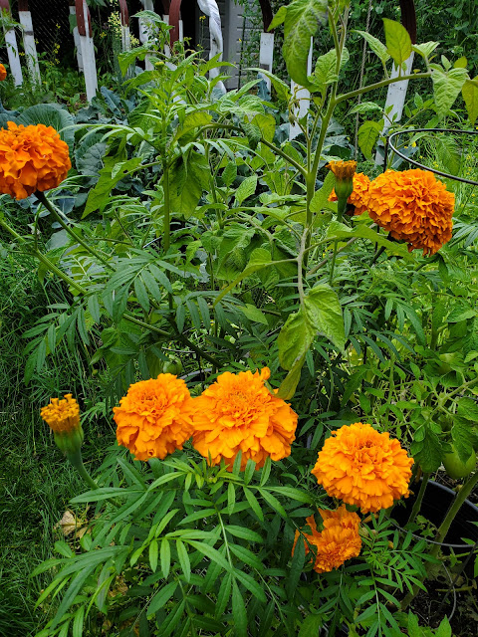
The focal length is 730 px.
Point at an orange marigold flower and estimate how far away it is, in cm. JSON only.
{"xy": [243, 420], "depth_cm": 63.2}
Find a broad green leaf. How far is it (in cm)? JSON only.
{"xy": [310, 325], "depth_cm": 62.0}
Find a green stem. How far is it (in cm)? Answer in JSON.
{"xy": [166, 208], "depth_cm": 76.9}
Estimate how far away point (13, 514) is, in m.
1.01
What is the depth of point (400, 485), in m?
0.63
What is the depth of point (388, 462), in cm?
64.0
